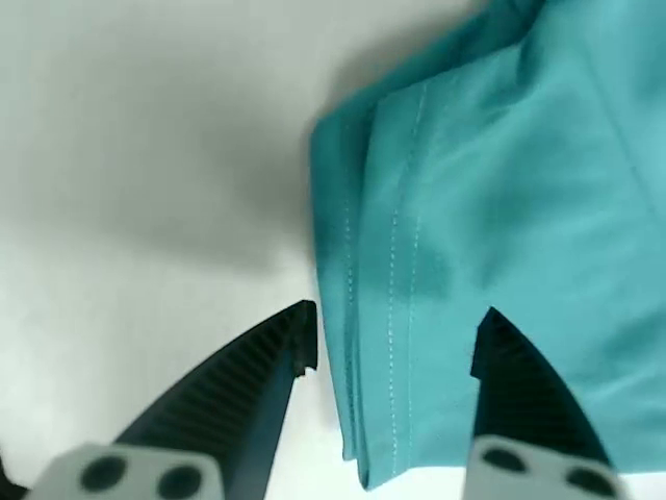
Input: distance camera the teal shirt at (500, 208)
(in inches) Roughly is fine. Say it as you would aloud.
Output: five inches
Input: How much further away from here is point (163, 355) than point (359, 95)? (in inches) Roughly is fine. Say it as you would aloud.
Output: one inch
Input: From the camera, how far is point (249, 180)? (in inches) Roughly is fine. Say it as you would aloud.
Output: five inches
